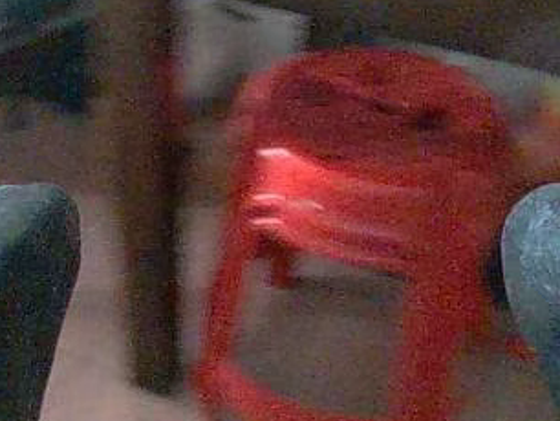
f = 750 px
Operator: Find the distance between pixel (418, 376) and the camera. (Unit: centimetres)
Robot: 83.0
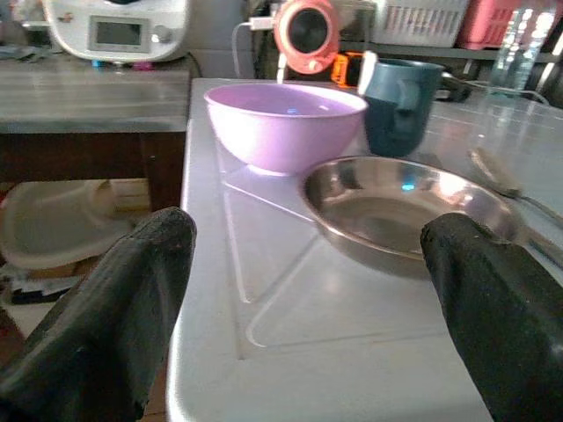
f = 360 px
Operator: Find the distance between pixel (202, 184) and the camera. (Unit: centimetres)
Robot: 29.6
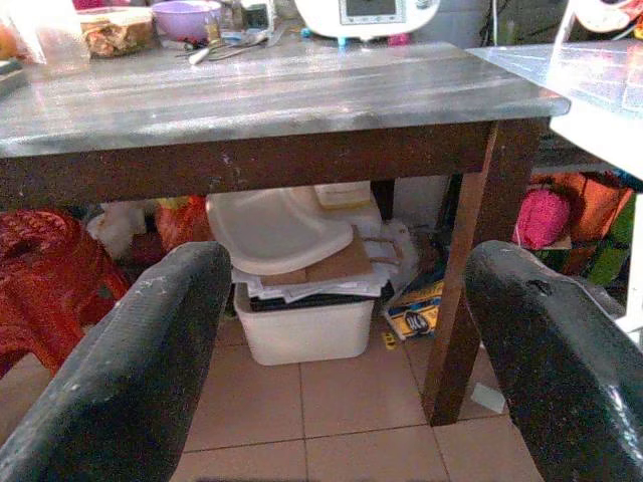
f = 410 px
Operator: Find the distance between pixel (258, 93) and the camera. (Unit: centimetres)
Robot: 50.0
